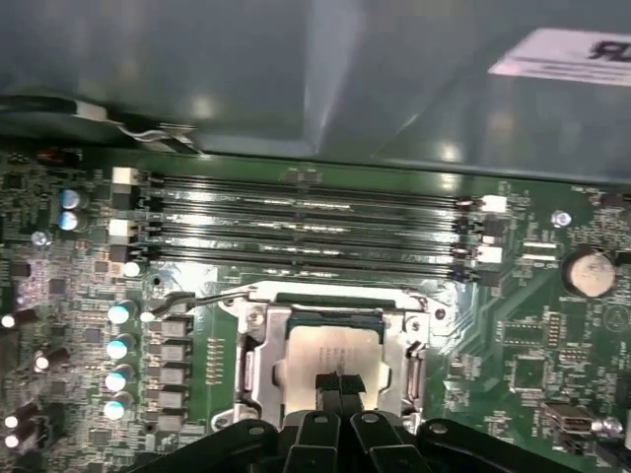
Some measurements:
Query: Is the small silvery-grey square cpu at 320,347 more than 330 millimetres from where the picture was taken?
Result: No.
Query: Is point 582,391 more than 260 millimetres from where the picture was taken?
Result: No.
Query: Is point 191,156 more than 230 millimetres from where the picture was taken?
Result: No.
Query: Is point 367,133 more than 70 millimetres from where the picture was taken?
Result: Yes.
